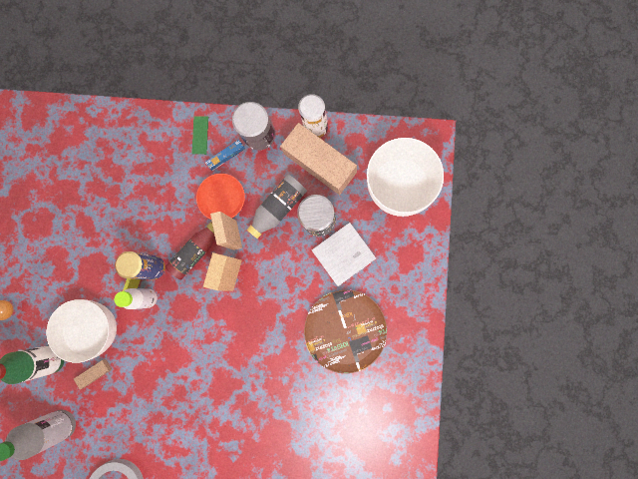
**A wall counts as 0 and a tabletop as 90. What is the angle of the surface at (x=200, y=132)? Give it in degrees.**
90°.

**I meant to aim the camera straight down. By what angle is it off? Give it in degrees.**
7°.

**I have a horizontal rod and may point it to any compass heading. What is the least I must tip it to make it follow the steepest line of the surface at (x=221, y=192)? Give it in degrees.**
0°.

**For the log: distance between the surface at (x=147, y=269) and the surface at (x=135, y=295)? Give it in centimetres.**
6 cm.

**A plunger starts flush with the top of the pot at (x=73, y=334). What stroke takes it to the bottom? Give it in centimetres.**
5 cm.

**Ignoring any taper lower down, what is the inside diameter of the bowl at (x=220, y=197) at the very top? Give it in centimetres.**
10 cm.

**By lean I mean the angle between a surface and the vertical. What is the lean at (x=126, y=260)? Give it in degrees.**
90°.

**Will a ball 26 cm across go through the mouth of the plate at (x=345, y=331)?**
Nope.

